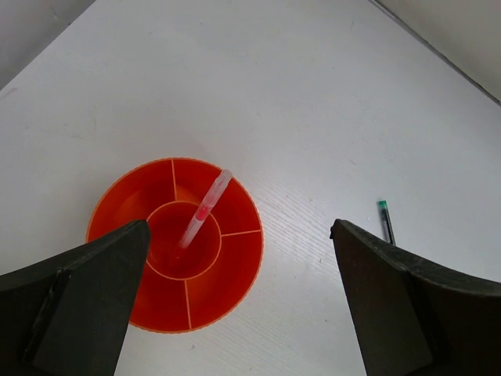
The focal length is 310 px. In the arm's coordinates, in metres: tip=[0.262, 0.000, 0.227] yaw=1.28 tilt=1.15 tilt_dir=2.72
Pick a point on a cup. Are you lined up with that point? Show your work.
Cup: at (227, 269)
Going straight down, the gripper lands at: (208, 244)
Error right in the image: about 0.028 m
Error up in the image: about -0.021 m
Image right, in the arm's axes = (cos(yaw), sin(yaw)) = (cos(1.28), sin(1.28)) = (0.287, 0.958)
Image up, in the arm's axes = (-sin(yaw), cos(yaw)) = (-0.958, 0.287)
Move = error right * image right + error up * image up = 0.028 * (0.287, 0.958) + (-0.021) * (-0.958, 0.287) = (0.028, 0.021) m
New position = tip + move = (0.262, 0.000) + (0.028, 0.021) = (0.290, 0.021) m
Distance to move = sqrt(0.028^2 + 0.021^2) = 0.035 m
Lined up (within 0.02 m)? 0.035 >= 0.02, so no
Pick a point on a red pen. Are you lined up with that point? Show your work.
Red pen: at (204, 210)
Going straight down, the gripper lands at: (208, 244)
Error right in the image: about -0.008 m
Error up in the image: about 0.022 m
Image right, in the arm's axes = (cos(yaw), sin(yaw)) = (cos(1.28), sin(1.28)) = (0.287, 0.958)
Image up, in the arm's axes = (-sin(yaw), cos(yaw)) = (-0.958, 0.287)
Move = error right * image right + error up * image up = -0.008 * (0.287, 0.958) + 0.022 * (-0.958, 0.287) = (-0.023, -0.001) m
New position = tip + move = (0.262, 0.000) + (-0.023, -0.001) = (0.239, -0.001) m
Distance to move = sqrt((-0.023)^2 + (-0.001)^2) = 0.023 m
Lined up (within 0.02 m)? 0.023 >= 0.02, so no
